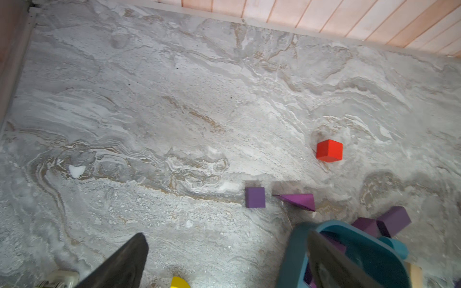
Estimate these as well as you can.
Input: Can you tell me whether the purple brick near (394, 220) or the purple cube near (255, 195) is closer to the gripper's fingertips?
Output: The purple cube
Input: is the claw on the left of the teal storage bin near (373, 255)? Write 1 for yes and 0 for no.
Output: 1
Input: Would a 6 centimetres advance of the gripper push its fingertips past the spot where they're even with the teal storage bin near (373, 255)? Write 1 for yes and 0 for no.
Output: 0
